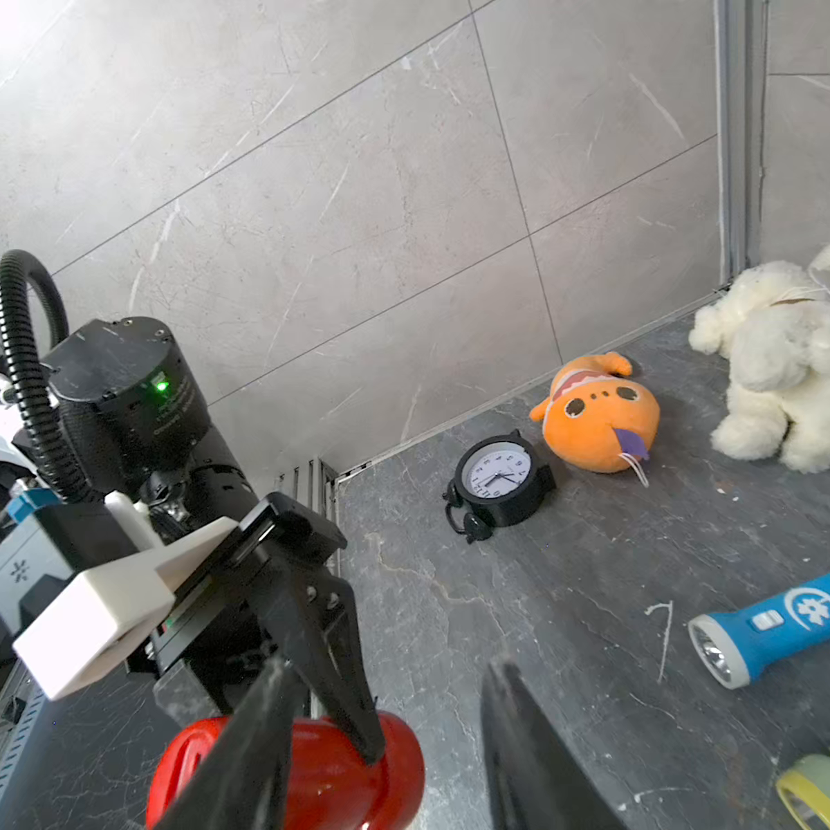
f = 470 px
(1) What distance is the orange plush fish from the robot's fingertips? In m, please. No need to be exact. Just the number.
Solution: 0.44
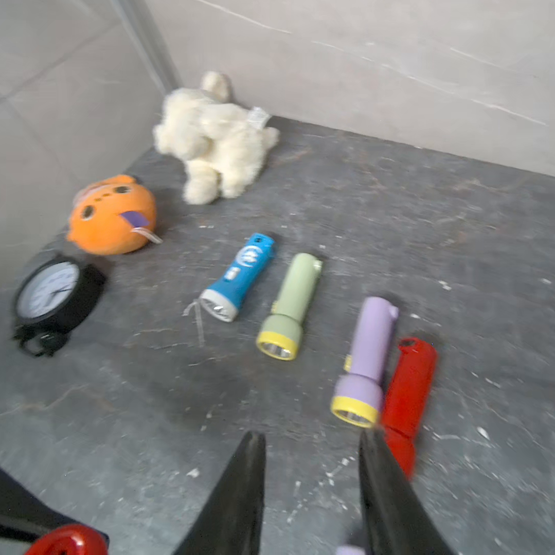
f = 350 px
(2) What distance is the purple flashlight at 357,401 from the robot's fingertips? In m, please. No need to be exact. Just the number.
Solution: 0.24
